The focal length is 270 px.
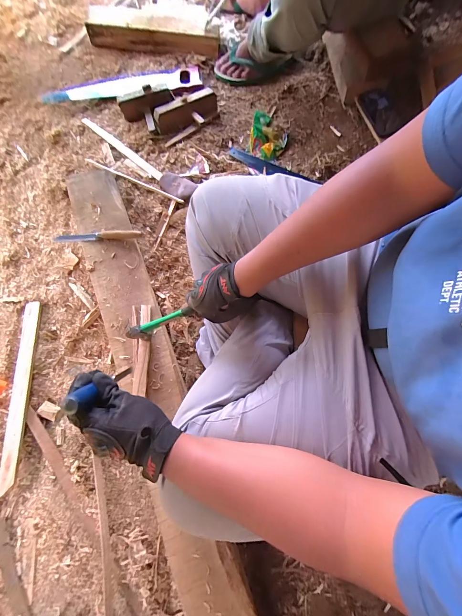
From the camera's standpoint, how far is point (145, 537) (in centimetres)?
55.1

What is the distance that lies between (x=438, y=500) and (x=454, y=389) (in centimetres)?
9.9

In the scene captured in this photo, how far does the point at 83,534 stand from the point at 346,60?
4.383ft

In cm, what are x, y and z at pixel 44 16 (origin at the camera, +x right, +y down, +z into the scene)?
(-63.6, -99.2, 93.0)

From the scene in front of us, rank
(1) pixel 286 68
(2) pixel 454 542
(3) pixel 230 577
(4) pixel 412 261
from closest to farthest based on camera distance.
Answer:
1. (2) pixel 454 542
2. (4) pixel 412 261
3. (3) pixel 230 577
4. (1) pixel 286 68

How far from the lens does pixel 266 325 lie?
515 millimetres

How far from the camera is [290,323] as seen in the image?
53.4 centimetres

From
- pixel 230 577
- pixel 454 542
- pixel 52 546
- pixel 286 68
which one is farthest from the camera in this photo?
pixel 286 68

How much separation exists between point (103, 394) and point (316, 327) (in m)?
0.32

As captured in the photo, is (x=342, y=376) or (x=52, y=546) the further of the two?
(x=52, y=546)

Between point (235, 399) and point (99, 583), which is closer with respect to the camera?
point (235, 399)

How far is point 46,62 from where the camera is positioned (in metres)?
0.86

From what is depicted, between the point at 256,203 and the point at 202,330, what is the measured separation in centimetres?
29.6

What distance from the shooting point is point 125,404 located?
36.4cm

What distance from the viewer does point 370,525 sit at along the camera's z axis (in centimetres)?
27.6

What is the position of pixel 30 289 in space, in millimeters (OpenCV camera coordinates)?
(-514, -48, 699)

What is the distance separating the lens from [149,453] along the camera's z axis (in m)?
0.34

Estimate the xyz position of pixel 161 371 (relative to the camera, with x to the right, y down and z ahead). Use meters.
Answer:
(-0.149, 0.136, 0.582)

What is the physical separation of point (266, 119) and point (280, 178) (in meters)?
0.43

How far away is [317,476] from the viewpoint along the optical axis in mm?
316

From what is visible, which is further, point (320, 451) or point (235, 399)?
point (235, 399)

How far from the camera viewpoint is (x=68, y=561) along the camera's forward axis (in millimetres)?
539

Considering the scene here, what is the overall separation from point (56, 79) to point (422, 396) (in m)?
1.24
